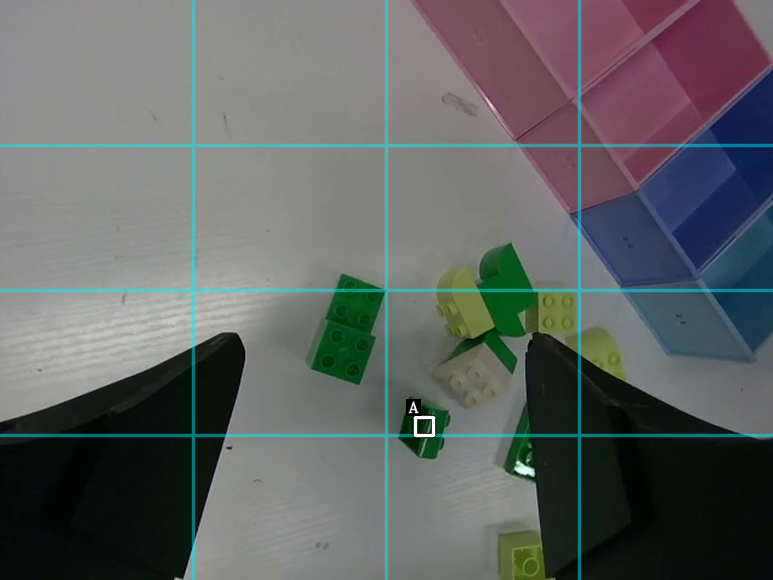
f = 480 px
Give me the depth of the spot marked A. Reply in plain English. About 30.2 cm.
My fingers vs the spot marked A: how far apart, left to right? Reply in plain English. Looks like 3.0 cm to the right.
